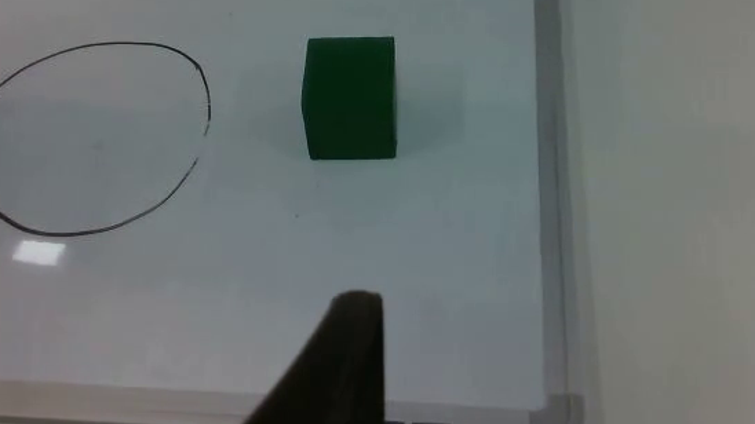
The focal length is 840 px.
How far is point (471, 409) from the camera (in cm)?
37.4
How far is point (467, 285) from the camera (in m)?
0.41
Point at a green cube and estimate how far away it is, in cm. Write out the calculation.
Pixel: (347, 94)
Opposite edges: (349, 37), (349, 159)
Span in pixels = 159 - 37 = 122 px
Physical span: about 6.7 cm
Depth = focal length * physical span / span in pixels = 840 * 6.7 / 122 = 46.1 cm
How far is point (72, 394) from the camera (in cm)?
38.8
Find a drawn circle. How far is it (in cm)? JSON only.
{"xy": [94, 131], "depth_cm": 49.3}
